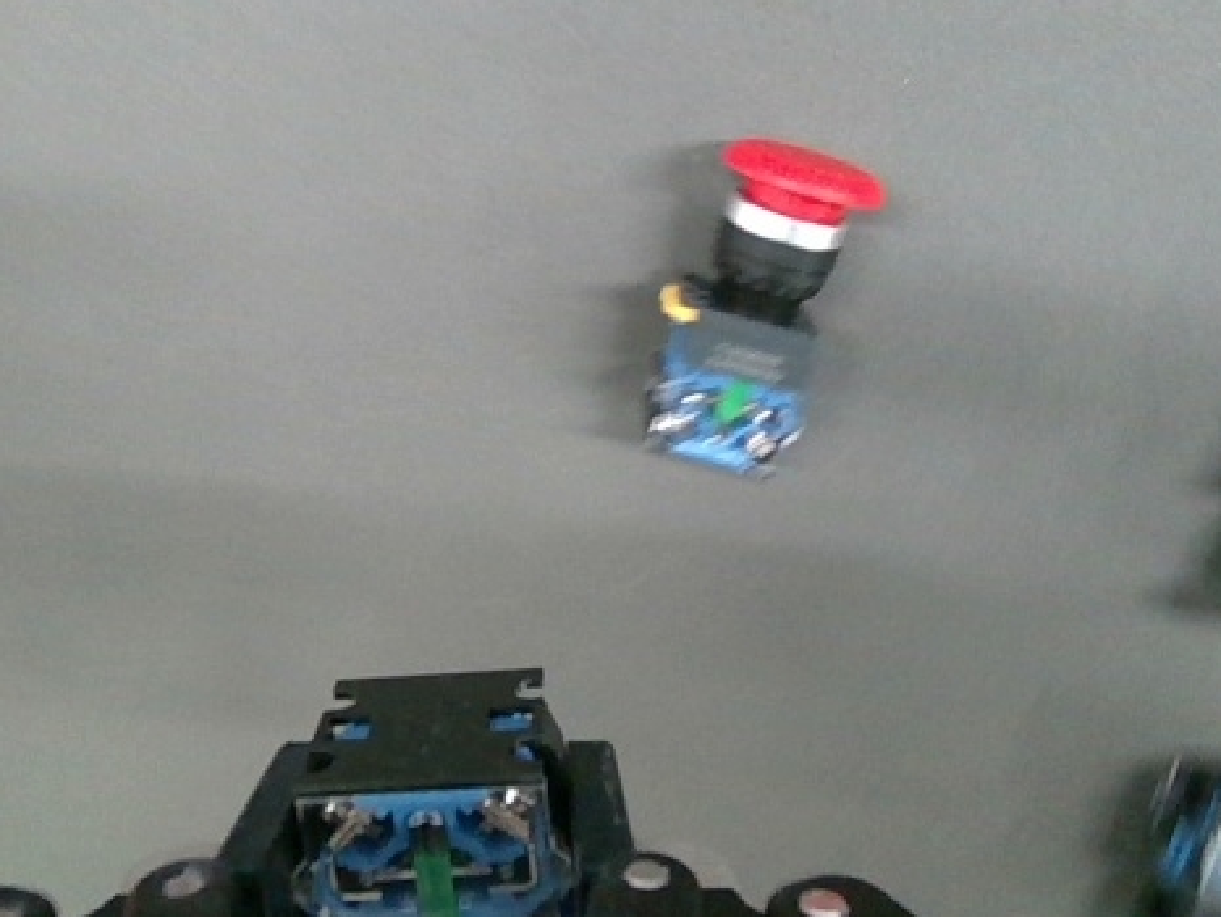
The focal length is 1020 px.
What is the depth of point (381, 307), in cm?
27.4
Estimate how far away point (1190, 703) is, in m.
0.303
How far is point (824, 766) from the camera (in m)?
0.321
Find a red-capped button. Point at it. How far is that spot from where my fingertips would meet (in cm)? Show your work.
Where the fingertips would meet: at (447, 843), depth ~ 16.4 cm
Red-capped button: at (803, 184), depth ~ 22.3 cm
Forward = object depth - fingertip depth = 22.3 - 16.4 = 5.9 cm
Right of the fingertips ~ 7.5 cm
Down from the fingertips ~ -12.3 cm
Straight-line distance = sqrt(forward**2 + right**2 + down**2) = sqrt(5.9**2 + 7.5**2 + (-12.3)**2) = 15.6 cm
